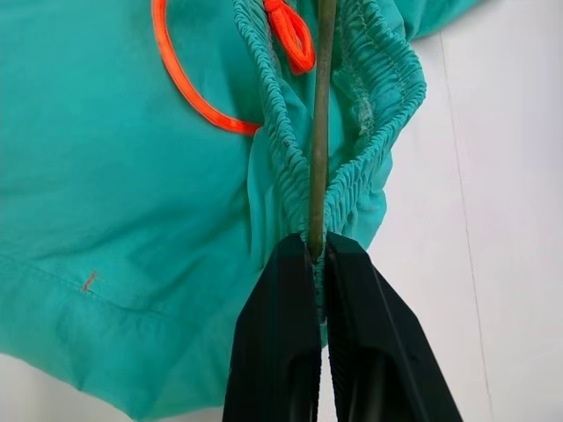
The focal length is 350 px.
Please determine whether the point at [158, 40] is closer to the camera than the point at [398, 43]. (yes/no) -> no
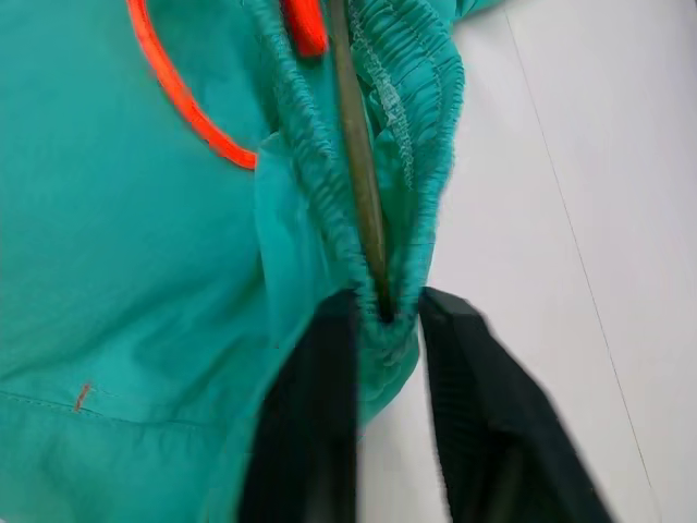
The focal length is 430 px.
Please determine whether the point at [359, 201] is closer to the camera than the point at [53, 287]. (yes/no) -> yes
